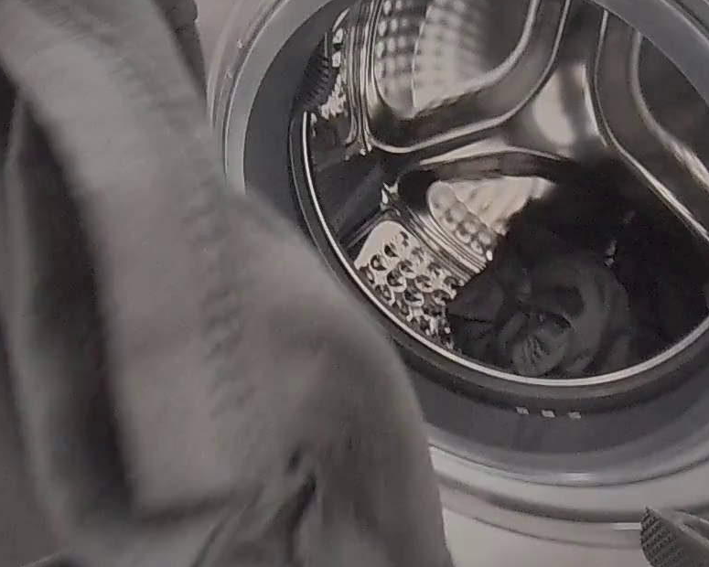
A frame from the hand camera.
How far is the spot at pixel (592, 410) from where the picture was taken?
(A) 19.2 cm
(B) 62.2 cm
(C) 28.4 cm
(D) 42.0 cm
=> (C) 28.4 cm
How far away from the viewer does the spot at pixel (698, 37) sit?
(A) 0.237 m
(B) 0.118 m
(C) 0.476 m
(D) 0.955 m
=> (B) 0.118 m
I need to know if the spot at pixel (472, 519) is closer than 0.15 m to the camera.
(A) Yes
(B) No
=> (B) No
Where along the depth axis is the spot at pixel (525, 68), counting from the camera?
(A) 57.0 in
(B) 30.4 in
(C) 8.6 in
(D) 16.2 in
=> (D) 16.2 in
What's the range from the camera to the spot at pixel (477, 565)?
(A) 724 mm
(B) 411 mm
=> (B) 411 mm
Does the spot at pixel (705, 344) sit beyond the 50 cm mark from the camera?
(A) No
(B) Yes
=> (A) No
